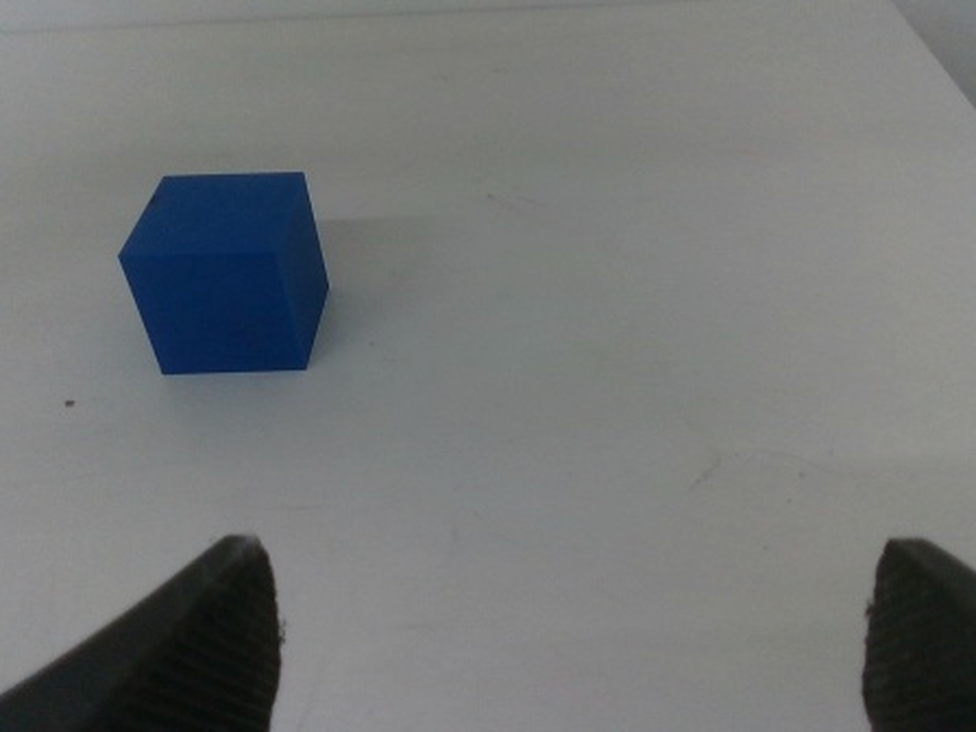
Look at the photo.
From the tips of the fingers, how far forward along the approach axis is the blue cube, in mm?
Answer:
205 mm.
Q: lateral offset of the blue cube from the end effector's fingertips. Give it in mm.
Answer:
Left 104 mm.
